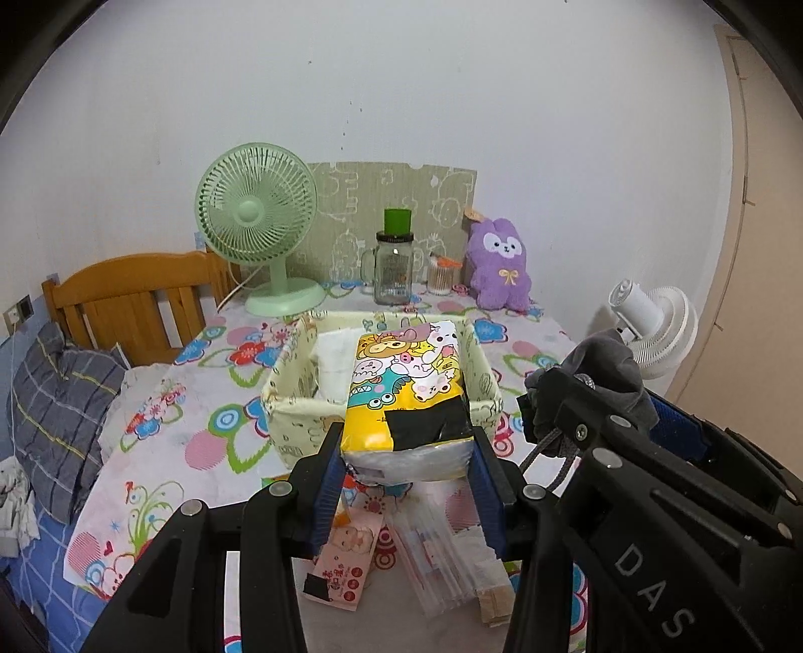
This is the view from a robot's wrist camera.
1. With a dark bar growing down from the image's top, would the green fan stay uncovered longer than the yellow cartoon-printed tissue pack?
No.
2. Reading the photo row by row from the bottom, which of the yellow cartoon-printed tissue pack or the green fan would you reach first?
The yellow cartoon-printed tissue pack.
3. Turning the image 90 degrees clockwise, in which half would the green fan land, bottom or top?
Top.
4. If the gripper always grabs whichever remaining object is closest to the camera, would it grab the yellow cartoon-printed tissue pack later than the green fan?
No.
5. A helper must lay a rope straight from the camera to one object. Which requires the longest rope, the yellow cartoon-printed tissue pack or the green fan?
The green fan.
